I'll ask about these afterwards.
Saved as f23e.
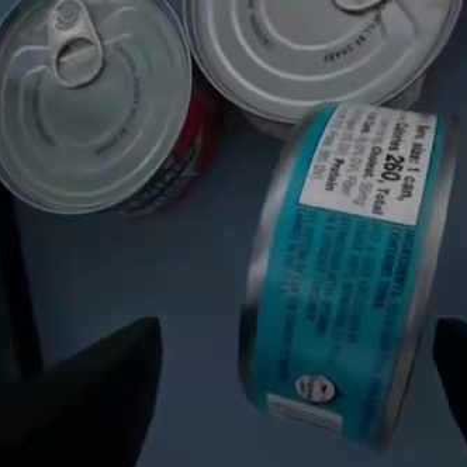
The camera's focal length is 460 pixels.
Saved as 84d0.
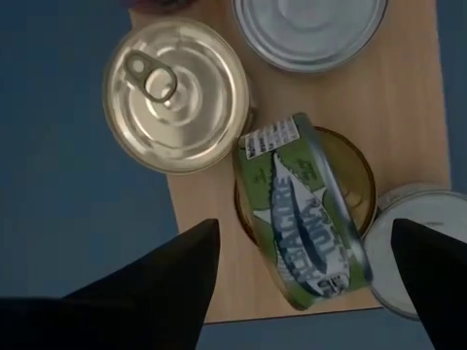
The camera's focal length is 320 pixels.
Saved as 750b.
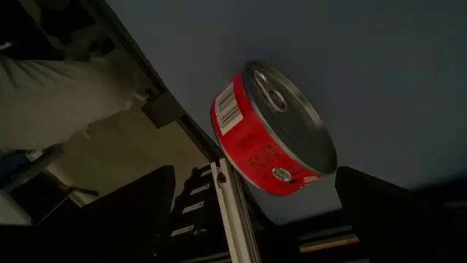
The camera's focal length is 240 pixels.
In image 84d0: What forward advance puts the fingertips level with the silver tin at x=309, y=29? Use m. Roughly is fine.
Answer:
about 0.07 m
